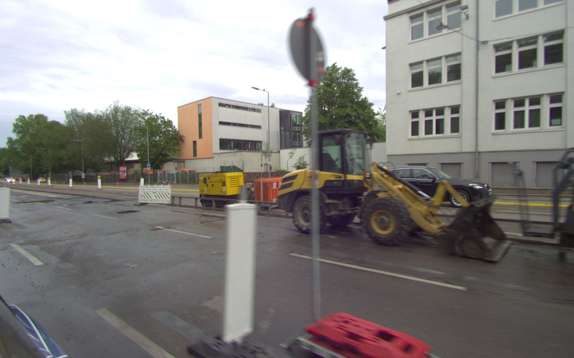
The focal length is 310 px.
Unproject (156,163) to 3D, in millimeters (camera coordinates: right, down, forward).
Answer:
(-23505, -2636, 55902)

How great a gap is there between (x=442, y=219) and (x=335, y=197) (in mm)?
2475

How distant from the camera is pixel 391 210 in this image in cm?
653

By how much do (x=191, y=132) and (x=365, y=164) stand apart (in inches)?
2118

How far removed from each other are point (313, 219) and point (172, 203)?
11104 millimetres

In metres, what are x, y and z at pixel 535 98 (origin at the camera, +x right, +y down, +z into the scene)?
(16.50, -5.17, 20.86)

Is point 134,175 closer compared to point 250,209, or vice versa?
point 250,209

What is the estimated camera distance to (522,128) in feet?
68.1

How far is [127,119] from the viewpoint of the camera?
65.8 meters

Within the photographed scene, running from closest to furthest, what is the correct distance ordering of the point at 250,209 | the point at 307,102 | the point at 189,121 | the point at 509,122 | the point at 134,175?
the point at 307,102
the point at 250,209
the point at 509,122
the point at 189,121
the point at 134,175

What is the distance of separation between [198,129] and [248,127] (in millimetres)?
9210

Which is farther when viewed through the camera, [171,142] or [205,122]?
[171,142]

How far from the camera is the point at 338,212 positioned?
25.1ft

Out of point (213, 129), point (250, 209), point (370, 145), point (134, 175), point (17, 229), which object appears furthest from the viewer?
point (134, 175)

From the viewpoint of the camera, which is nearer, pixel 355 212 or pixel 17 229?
pixel 355 212

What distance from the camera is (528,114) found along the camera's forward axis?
20.6 m

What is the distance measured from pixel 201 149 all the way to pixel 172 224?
155 feet

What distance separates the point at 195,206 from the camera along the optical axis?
15229 mm

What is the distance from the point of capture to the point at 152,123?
60940 millimetres

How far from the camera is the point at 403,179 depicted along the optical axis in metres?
7.18

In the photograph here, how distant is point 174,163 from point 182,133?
14988 millimetres

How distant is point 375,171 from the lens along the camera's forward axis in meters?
7.38

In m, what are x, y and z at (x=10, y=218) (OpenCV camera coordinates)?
(-10.96, 1.50, 12.28)
